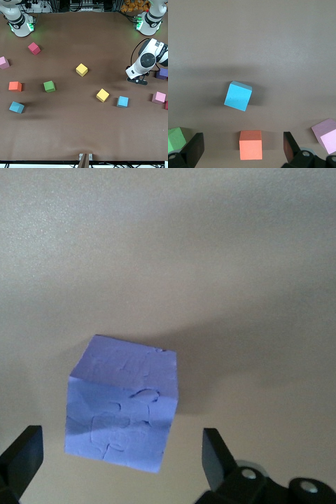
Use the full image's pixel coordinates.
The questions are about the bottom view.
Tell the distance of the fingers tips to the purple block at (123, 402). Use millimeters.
The gap is 32 millimeters.
